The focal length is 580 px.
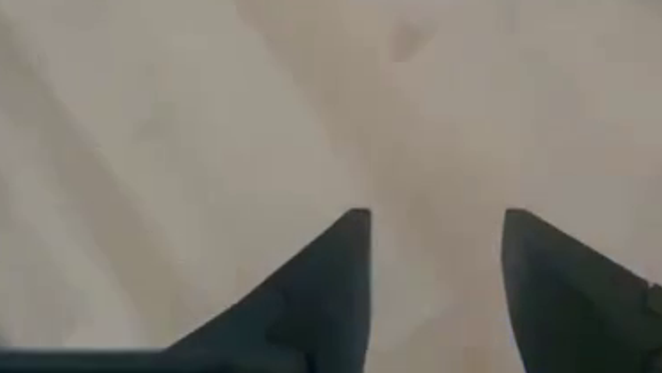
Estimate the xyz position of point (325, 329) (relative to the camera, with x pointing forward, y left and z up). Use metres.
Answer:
(0.074, 0.000, -0.018)

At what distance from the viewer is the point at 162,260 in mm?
262

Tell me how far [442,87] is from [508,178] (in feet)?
0.154

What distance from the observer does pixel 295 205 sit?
0.825 ft

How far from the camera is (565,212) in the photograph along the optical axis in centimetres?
22.9

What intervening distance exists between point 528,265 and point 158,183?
206 mm

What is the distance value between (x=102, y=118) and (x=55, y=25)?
0.168 ft

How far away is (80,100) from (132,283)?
0.287ft

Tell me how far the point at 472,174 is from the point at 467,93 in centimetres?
3.5

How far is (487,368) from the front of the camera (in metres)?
0.233

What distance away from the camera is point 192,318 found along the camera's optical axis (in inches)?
10.19

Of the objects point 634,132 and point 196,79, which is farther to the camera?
point 196,79

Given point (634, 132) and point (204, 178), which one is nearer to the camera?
point (634, 132)

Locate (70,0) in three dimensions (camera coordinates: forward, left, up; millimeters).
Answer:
(276, 123, 88)

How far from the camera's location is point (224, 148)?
25.9 centimetres

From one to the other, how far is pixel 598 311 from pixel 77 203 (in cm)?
25.2

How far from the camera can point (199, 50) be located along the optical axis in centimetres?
26.2

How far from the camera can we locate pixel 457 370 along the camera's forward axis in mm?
236

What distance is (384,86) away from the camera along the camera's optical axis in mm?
245

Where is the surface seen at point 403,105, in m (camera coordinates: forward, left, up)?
(0.243, -0.032, 0.035)

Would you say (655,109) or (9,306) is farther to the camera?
(9,306)
